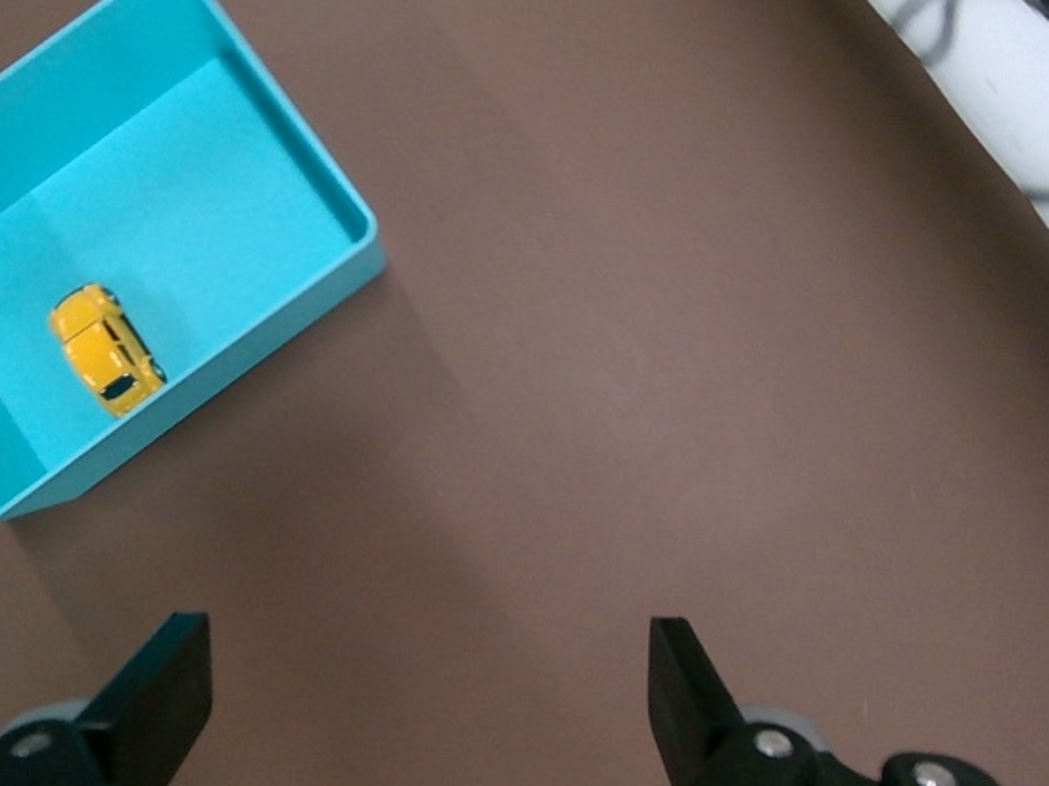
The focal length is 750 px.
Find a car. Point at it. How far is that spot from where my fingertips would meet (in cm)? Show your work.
Where the fingertips would meet: at (432, 632), depth ≈ 16.4 cm
Car: at (102, 349), depth ≈ 52.5 cm
Forward = object depth - fingertip depth = 52.5 - 16.4 = 36.1 cm
Right of the fingertips ≈ -25.7 cm
Down from the fingertips ≈ -6.3 cm
Distance = sqrt(forward^2 + right^2 + down^2) = sqrt(36.1^2 + (-25.7)^2 + (-6.3)^2) = 44.8 cm
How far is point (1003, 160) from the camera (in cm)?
47.8
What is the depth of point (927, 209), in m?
0.539
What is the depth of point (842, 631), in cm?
51.2
